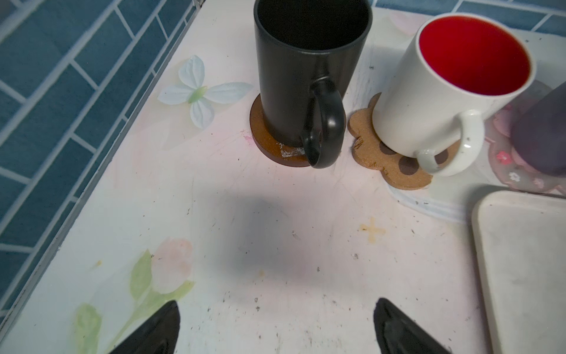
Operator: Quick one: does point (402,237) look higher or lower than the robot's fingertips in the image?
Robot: higher
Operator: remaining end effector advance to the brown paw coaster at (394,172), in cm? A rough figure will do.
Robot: 13 centimetres
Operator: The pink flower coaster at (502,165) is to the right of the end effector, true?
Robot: yes
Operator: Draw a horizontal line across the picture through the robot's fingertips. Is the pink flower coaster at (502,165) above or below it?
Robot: above
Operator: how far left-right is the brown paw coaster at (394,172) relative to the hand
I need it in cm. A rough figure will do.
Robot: right: 13 centimetres
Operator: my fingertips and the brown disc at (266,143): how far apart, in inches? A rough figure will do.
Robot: 6 inches
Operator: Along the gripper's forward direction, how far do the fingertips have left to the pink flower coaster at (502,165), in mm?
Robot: 140 millimetres
